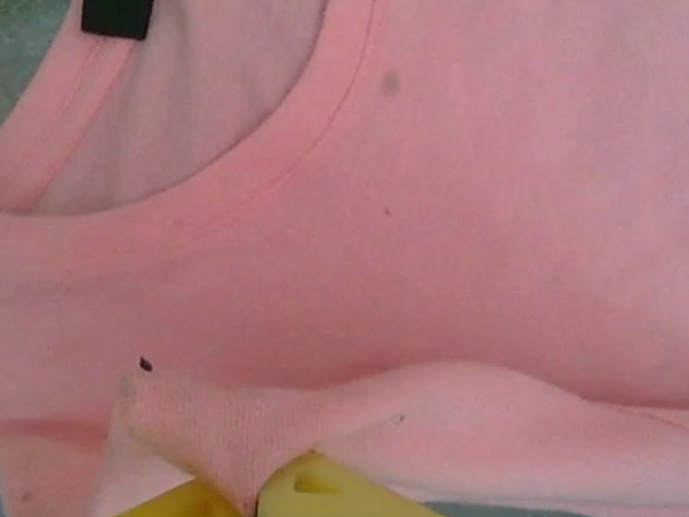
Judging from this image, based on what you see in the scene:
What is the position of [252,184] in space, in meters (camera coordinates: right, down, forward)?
(-0.029, -0.023, 0.225)

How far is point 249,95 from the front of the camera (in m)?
0.223

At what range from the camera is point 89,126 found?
8.48 inches

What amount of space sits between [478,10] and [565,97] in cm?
3.9

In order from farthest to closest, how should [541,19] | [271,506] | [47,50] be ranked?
[541,19] → [47,50] → [271,506]

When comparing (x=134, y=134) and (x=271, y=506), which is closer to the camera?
(x=271, y=506)

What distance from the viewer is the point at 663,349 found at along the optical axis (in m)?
0.251

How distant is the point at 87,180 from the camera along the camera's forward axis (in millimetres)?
217

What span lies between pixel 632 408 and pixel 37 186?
197 millimetres

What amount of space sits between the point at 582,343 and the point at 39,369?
0.173m

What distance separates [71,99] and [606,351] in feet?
0.615

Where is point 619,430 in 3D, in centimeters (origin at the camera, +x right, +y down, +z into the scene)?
(7.8, 4.9, 22.4)

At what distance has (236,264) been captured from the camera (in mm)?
227

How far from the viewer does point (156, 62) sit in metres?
0.217

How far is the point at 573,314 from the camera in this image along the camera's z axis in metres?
0.245

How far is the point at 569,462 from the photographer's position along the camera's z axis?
0.206 metres

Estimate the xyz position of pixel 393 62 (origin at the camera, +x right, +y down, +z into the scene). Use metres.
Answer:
(0.015, -0.061, 0.229)

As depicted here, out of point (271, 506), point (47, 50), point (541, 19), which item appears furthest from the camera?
point (541, 19)

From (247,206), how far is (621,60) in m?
0.127

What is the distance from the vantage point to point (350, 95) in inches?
8.96

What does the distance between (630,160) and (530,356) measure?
7.0cm

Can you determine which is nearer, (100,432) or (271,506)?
(271,506)
